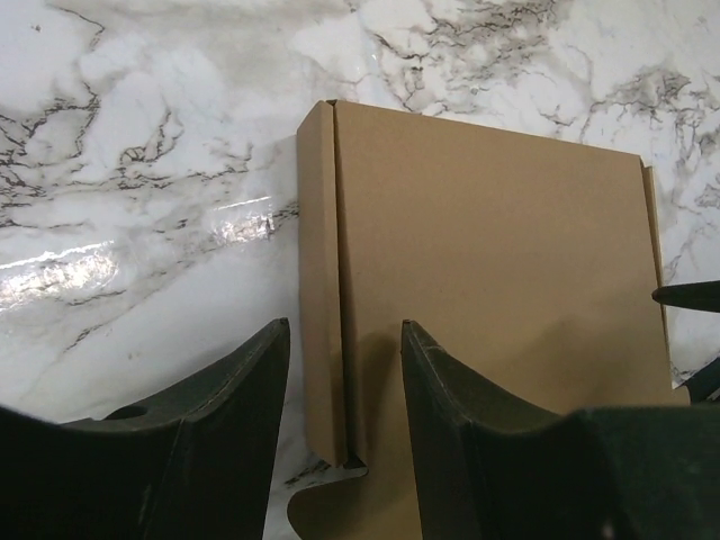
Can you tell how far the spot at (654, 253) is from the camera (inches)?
I'd estimate 9.6in.

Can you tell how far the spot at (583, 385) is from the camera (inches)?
I'd estimate 8.0in.

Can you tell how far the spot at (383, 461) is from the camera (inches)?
I'd estimate 5.9in.

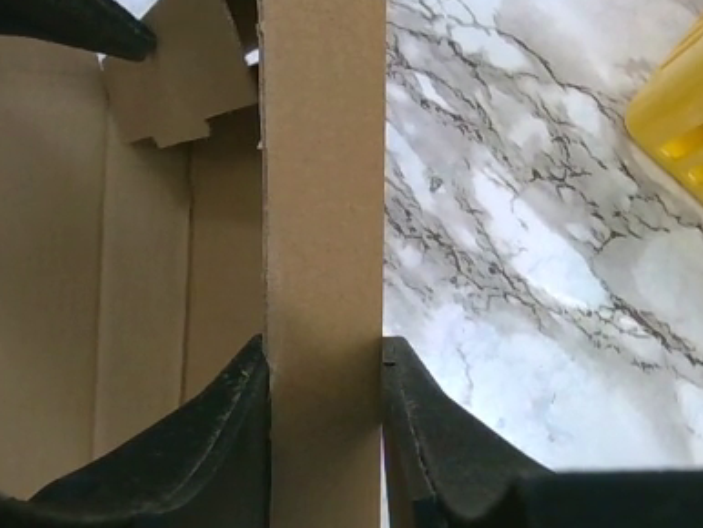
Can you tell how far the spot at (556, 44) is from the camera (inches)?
I'd estimate 11.9in.

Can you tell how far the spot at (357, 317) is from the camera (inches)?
I'd estimate 5.4in.

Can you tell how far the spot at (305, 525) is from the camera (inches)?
I'd estimate 5.2in.

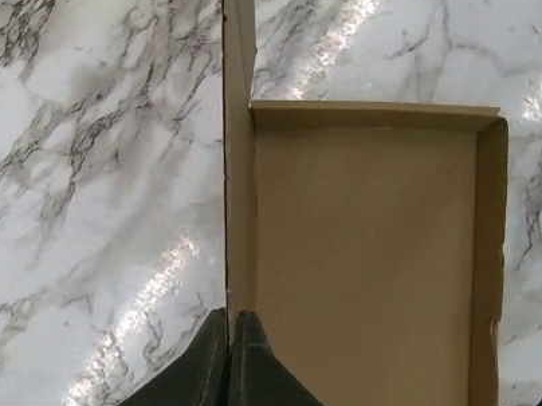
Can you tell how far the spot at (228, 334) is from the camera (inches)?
I'd estimate 4.7in.

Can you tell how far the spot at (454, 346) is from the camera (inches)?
I'd estimate 11.9in.

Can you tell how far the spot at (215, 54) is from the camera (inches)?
I'd estimate 12.4in.

